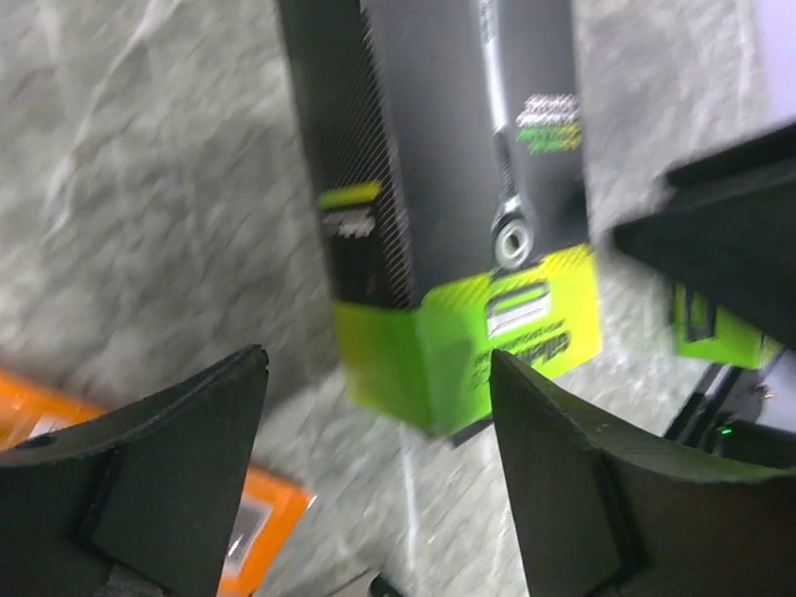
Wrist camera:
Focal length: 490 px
Prompt: If you cropped rows off the top of the photo one at a time, which of the orange pack at <34, 409> or the black-and-lime pack at <438, 105> would disappear first?
Response: The black-and-lime pack

Prompt: If the gripper moved sideways into the orange pack at <34, 409>, which side of the gripper, left or right, would trail behind the contact, as the camera sees it?
Response: Right

Prompt: To get the orange pack at <34, 409> more centred, should the arm rotate the camera a bit left?
Response: Yes

